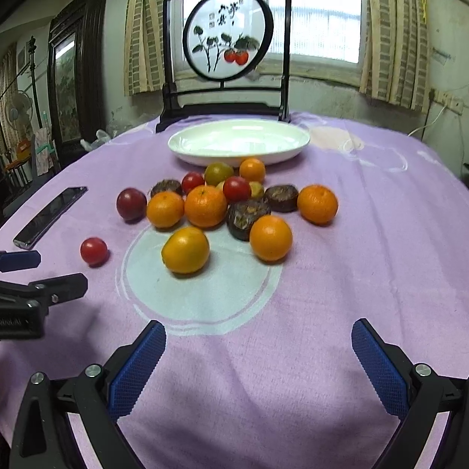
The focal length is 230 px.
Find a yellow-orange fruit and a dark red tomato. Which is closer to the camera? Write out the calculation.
Yellow-orange fruit: pixel (185, 249), depth ≈ 17.3 cm
Dark red tomato: pixel (131, 203), depth ≈ 22.8 cm
Comparison: 17.3 < 22.8
Closer: yellow-orange fruit
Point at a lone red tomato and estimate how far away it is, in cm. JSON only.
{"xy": [93, 251], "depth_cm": 18.4}
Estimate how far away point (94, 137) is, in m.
1.14
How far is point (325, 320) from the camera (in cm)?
16.1
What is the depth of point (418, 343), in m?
0.14
